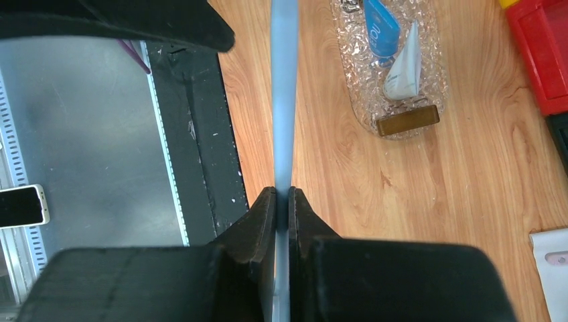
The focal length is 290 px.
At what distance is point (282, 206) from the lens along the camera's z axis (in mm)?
122

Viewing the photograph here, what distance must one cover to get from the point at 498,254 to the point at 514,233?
0.031m

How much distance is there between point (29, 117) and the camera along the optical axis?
556mm

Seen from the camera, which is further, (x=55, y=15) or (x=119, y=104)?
(x=119, y=104)

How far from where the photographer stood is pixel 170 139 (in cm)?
46.5

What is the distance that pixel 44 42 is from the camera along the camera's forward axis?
0.524m

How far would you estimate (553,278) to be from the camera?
1.094ft

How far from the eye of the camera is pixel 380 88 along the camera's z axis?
1.210 feet

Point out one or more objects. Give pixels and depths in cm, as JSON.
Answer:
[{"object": "slim pale blue toothbrush", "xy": [284, 100], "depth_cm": 13.8}, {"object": "wooden table", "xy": [429, 201], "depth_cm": 36.9}]

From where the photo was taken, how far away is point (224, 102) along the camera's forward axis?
0.436 metres

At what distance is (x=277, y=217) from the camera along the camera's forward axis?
0.119 m

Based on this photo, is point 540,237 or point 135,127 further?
point 135,127

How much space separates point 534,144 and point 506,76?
0.086m

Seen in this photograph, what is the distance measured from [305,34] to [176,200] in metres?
0.326

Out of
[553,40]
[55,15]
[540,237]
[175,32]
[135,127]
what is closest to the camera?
[55,15]

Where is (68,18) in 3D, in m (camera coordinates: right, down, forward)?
(-0.076, -0.051, 0.103)

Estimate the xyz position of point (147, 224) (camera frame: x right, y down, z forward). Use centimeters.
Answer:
(-23.4, 11.3, 49.9)

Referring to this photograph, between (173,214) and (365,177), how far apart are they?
31.4 cm
